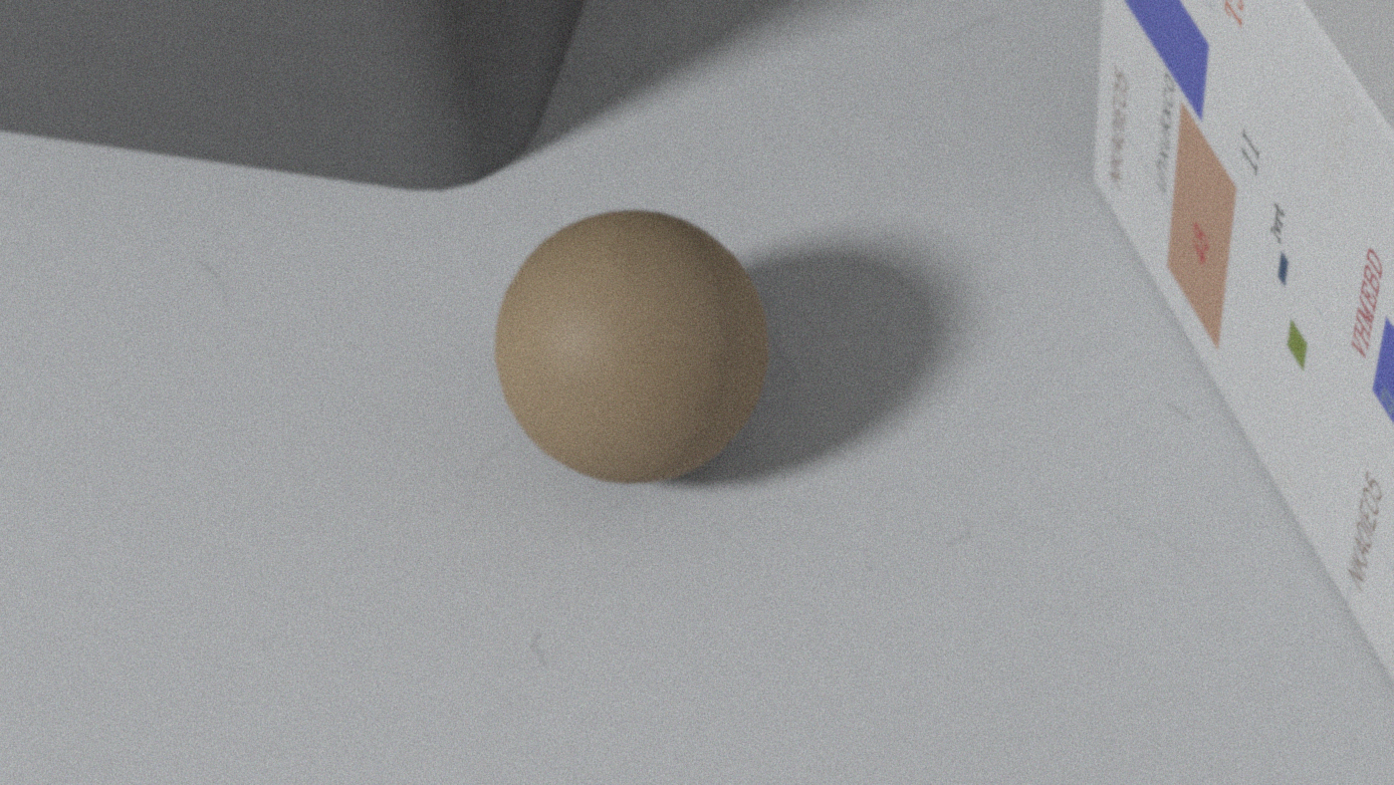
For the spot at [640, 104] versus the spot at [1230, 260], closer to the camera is the spot at [1230, 260].
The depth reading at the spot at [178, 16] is 18.9 inches.
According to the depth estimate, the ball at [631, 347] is 17.0 inches from the camera.
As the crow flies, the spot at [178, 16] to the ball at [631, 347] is 4.2 inches.
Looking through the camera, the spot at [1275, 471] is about 17.8 inches away.
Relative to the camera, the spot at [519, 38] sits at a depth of 19.3 inches.
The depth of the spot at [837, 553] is 17.9 inches.
